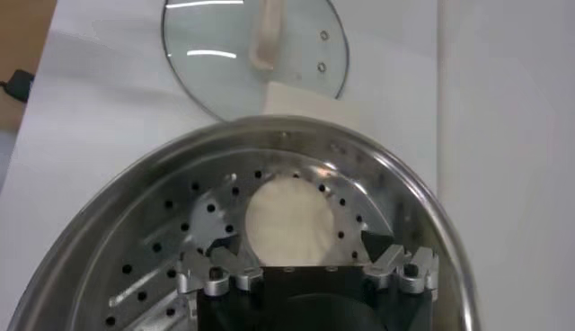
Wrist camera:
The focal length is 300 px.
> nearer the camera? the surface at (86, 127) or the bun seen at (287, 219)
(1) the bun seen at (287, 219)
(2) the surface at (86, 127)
(1)
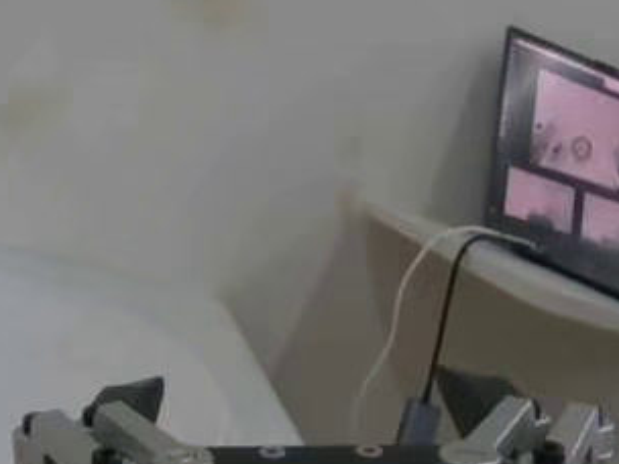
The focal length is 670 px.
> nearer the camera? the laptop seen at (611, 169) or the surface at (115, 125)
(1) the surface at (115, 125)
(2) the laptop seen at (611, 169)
(1)
